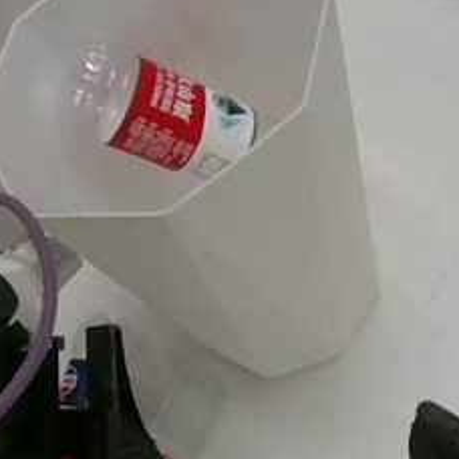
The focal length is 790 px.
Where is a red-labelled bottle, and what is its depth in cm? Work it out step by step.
Position in the image: (176, 111)
Edge pixels: (147, 161), (176, 73)
Apparent size = √((176 − 147)² + (161 − 73)²) = 93 px
Physical size ≈ 6.0 cm
Depth = focal length × physical size / apparent size = 790 × 6.0 / 93 = 51.0 cm
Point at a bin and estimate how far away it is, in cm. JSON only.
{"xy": [307, 236], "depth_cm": 47.3}
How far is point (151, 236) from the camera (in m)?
0.41
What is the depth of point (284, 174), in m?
0.41
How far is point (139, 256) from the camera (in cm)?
43.3
